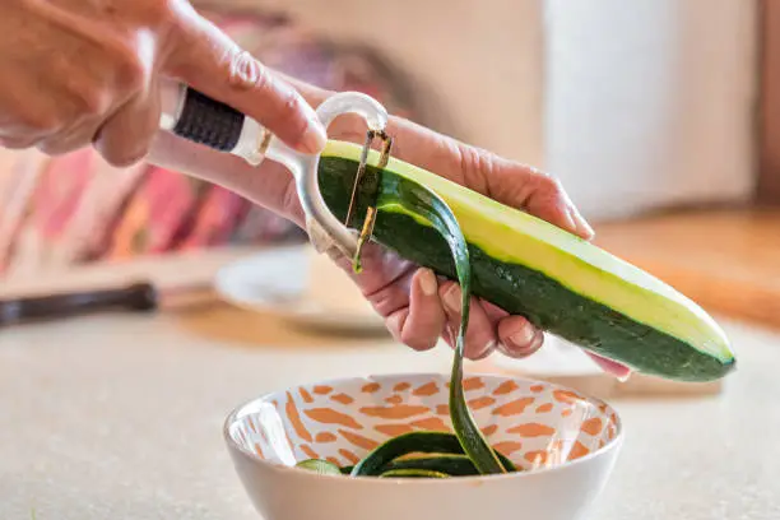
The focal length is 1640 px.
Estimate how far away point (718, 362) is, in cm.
71.3
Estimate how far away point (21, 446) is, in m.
0.87
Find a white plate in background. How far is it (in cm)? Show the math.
Pixel: (296, 292)
Opposite edges: (221, 269), (381, 319)
Span in pixels = √((381 - 221)² + (319 - 269)²) = 168 px
True span ≈ 12.4 cm
Distance = focal length × true span / span in pixels = 1640 × 12.4 / 168 = 121.0 cm
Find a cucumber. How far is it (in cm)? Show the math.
Pixel: (537, 270)
Opposite edges: (319, 167), (732, 366)
Span in pixels = √((732 - 319)² + (366 - 167)²) = 458 px
True span ≈ 19.8 cm
Distance = focal length × true span / span in pixels = 1640 × 19.8 / 458 = 70.9 cm
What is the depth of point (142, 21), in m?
0.60
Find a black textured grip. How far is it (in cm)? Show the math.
Pixel: (209, 122)
Opposite edges: (181, 110), (238, 135)
Span in pixels = √((238 - 181)² + (135 - 110)²) = 62 px
True span ≈ 2.4 cm
Distance = focal length × true span / span in pixels = 1640 × 2.4 / 62 = 63.5 cm
